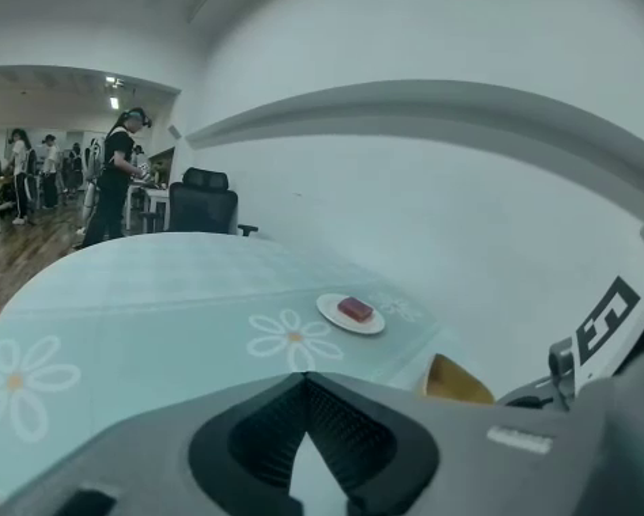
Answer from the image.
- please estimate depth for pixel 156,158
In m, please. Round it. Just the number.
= 3.37
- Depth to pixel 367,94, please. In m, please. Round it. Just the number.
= 0.75
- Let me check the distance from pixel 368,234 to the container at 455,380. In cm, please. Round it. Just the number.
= 67
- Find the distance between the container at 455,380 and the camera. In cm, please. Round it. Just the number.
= 26
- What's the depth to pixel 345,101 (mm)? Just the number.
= 858
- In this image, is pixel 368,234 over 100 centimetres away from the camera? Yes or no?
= No.
